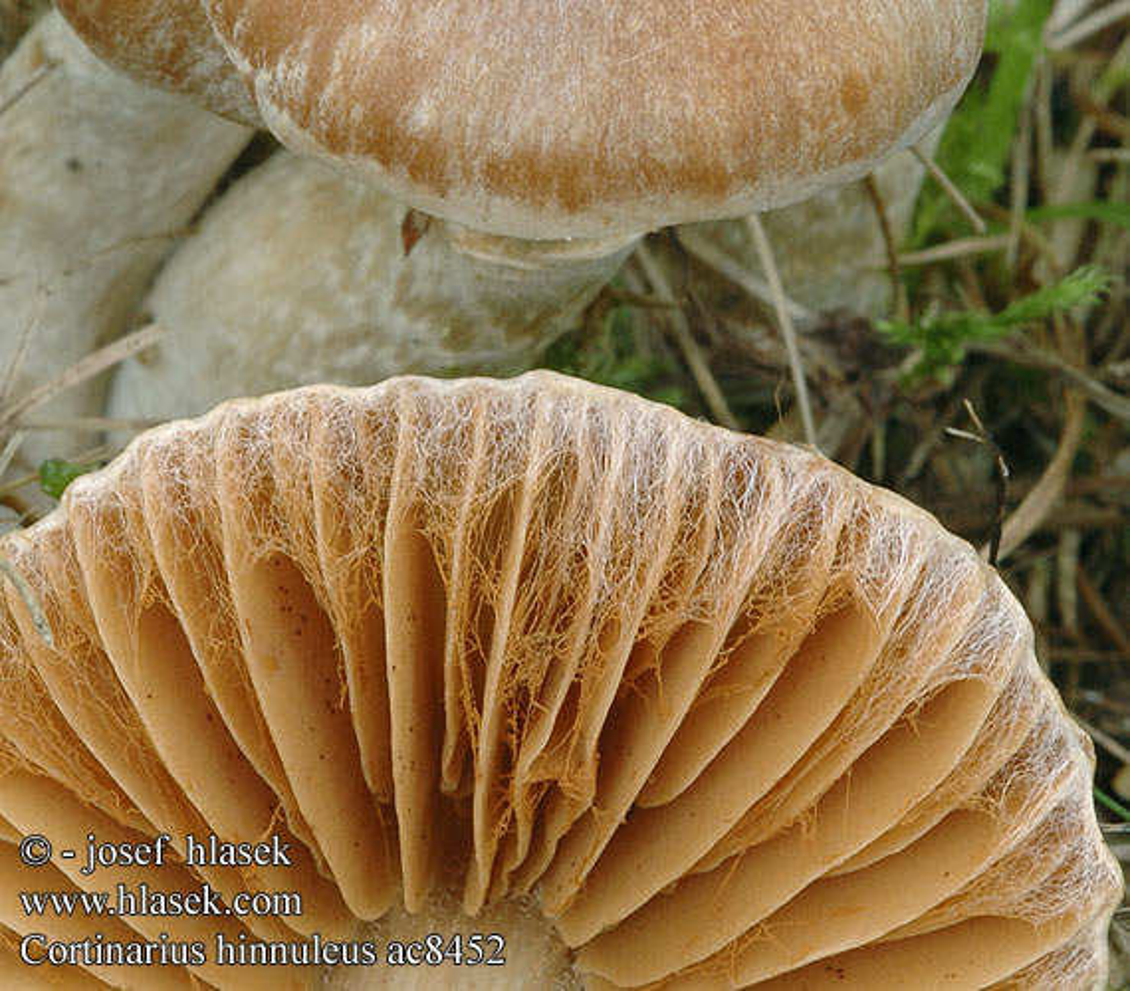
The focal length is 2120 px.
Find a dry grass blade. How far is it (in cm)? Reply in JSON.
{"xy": [786, 326], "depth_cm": 10.8}
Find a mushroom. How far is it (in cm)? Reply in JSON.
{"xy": [330, 300], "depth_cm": 10.3}
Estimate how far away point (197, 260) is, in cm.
10.9
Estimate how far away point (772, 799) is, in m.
0.08
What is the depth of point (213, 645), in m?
0.08
